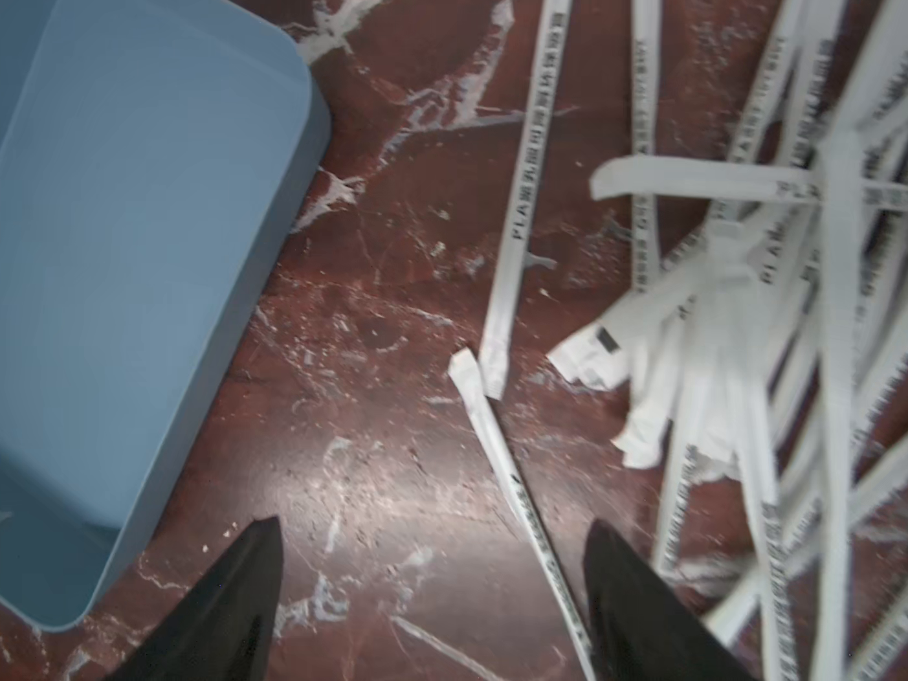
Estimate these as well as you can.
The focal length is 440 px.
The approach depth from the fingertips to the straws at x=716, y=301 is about 4 in.
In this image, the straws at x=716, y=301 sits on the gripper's right.
